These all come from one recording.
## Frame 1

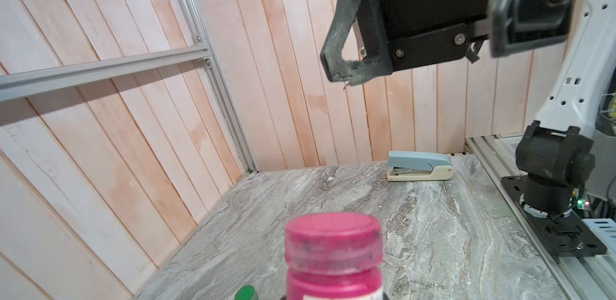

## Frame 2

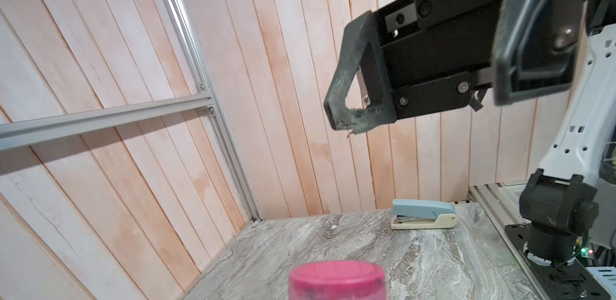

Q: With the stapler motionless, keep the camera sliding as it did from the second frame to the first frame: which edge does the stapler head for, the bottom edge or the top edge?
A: the top edge
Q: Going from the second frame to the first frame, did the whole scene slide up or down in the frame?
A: up
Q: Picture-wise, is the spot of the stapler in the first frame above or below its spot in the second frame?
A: above
